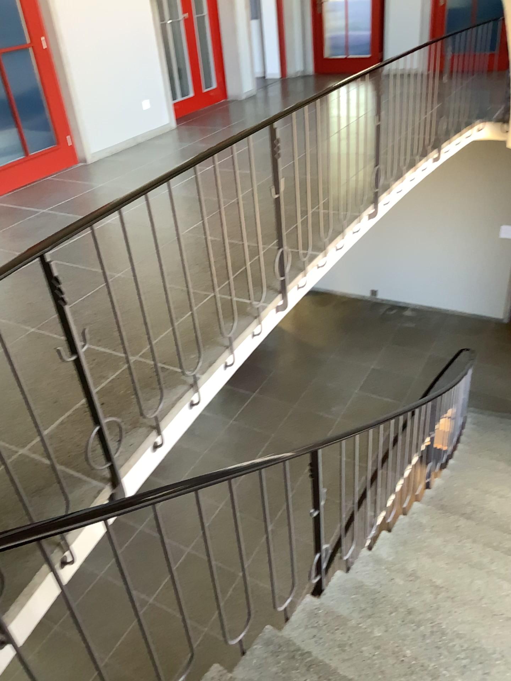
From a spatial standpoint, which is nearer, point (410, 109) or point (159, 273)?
point (159, 273)

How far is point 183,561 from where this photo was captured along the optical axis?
1753 millimetres

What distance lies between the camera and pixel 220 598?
1903 millimetres

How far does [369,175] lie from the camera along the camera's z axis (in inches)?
154

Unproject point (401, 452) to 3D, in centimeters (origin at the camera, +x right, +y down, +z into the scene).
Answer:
(88, 71, 338)

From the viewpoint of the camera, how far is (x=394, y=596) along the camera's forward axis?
2.69 m

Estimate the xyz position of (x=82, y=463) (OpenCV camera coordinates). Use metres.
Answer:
(-0.65, 0.49, 2.16)

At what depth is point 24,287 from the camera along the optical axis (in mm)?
3393

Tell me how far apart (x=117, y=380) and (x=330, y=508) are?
1.11m

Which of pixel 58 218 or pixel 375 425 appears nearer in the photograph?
pixel 375 425

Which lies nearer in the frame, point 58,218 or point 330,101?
point 330,101

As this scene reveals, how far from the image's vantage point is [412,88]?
13.3 ft

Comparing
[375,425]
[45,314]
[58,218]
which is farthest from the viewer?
[58,218]

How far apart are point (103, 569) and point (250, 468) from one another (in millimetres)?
574

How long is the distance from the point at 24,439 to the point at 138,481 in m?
0.47

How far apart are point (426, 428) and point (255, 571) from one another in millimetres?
2183

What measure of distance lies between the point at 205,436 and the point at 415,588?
1.29 m

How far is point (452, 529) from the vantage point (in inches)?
142

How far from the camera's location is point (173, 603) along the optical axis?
1671 millimetres

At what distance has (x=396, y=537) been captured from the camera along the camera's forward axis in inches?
131

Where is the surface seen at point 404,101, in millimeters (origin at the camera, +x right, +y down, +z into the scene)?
(1068, -1650, 4031)

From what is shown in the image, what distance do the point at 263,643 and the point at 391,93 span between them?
3454mm

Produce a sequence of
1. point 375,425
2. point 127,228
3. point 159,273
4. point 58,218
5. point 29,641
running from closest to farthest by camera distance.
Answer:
point 29,641
point 159,273
point 375,425
point 127,228
point 58,218
